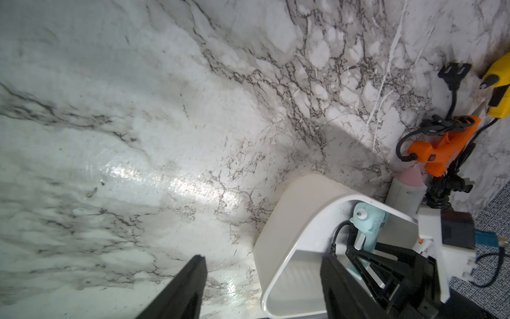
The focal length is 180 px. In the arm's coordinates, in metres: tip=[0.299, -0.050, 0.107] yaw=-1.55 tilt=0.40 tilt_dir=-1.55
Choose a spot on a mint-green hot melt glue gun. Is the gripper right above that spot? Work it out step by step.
Mint-green hot melt glue gun: pixel (368, 221)
Spot straight below the gripper: (222, 173)
Offset right in the image ≈ 0.181 m
Offset up in the image ≈ -0.088 m
Image right, in the arm's axes = (cos(yaw), sin(yaw)) = (cos(-1.55), sin(-1.55)) = (0.021, -1.000)
Image up, in the arm's axes = (-sin(yaw), cos(yaw)) = (1.000, 0.021)
Move = offset right · image right + offset up · image up = 0.181 · (0.021, -1.000) + (-0.088) · (1.000, 0.021) = (-0.084, -0.183) m
New position = tip + move = (0.299, -0.050) + (-0.084, -0.183) = (0.215, -0.233) m
Length of the move = √((-0.084)² + (-0.183)²) = 0.201 m
Lined up (within 0.02 m)? 0.201 ≥ 0.02, so no
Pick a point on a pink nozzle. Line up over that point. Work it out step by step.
Pink nozzle: pixel (412, 177)
Spot straight below the gripper: (222, 173)
Offset right in the image ≈ 0.276 m
Offset up in the image ≈ -0.053 m
Image right, in the arm's axes = (cos(yaw), sin(yaw)) = (cos(-1.55), sin(-1.55)) = (0.021, -1.000)
Image up, in the arm's axes = (-sin(yaw), cos(yaw)) = (1.000, 0.021)
Move = offset right · image right + offset up · image up = 0.276 · (0.021, -1.000) + (-0.053) · (1.000, 0.021) = (-0.047, -0.277) m
New position = tip + move = (0.299, -0.050) + (-0.047, -0.277) = (0.252, -0.327) m
Length of the move = √((-0.047)² + (-0.277)²) = 0.281 m
Lined up before the move (within 0.02 m)? 0.281 ≥ 0.02, so no
